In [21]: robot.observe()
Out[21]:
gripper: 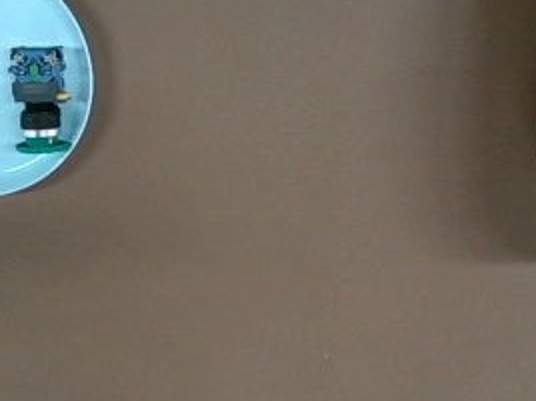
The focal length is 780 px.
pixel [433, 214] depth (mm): 617
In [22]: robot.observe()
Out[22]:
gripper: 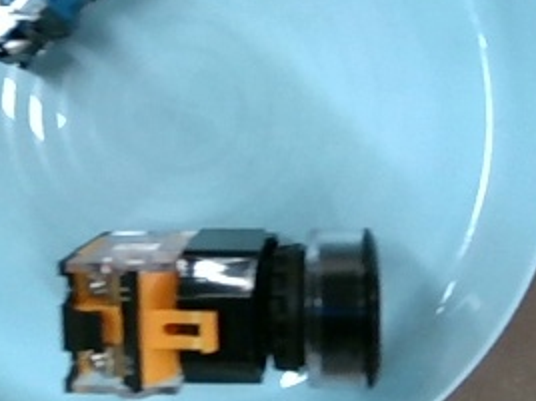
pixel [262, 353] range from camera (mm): 169
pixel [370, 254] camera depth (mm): 170
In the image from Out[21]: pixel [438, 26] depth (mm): 571
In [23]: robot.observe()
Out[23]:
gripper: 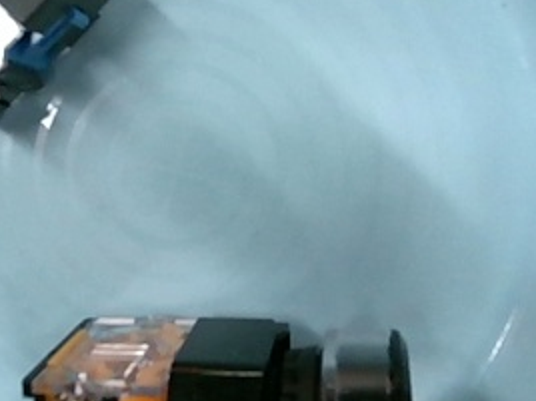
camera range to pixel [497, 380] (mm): 168
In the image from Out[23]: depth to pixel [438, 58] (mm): 167
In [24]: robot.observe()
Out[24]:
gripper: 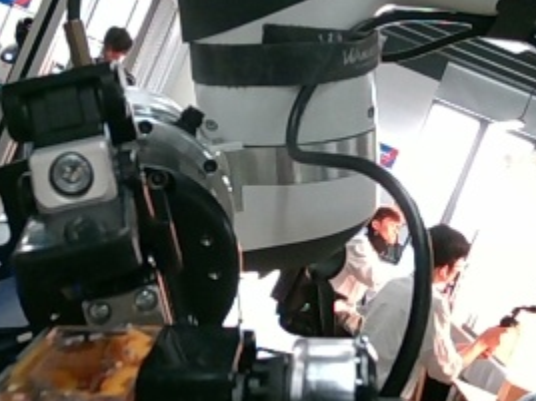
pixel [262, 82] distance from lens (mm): 362
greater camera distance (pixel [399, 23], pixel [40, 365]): pixel [399, 23]
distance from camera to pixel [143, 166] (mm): 212
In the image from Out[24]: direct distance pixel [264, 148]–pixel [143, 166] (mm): 158
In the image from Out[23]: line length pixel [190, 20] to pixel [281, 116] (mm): 28
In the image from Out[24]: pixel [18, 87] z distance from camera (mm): 188
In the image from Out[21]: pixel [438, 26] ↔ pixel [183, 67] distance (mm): 193
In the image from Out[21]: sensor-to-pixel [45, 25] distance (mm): 563
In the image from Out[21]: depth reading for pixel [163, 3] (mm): 563
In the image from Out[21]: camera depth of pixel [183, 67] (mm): 578
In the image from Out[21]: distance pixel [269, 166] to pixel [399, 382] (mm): 216
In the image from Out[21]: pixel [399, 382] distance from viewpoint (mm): 661
